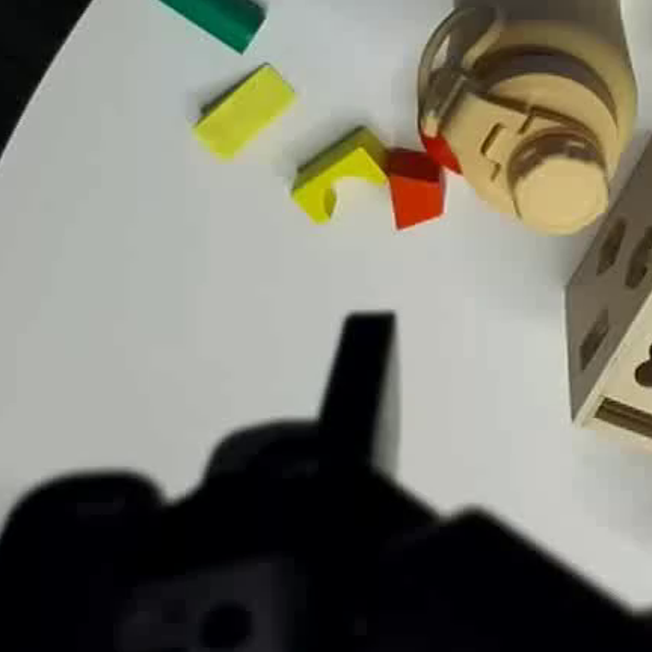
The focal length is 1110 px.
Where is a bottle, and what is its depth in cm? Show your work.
Location: (525, 79)
Endpoints: (436, 29), (635, 99)
Size in the image = √((635 - 436)² + (99 - 29)²) = 211 px
Actual size ≈ 9.4 cm
Depth = focal length × actual size / size in the image = 1110 × 9.4 / 211 = 49.5 cm
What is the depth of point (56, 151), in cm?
73.9
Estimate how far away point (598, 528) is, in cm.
89.4
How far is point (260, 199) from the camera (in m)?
0.751
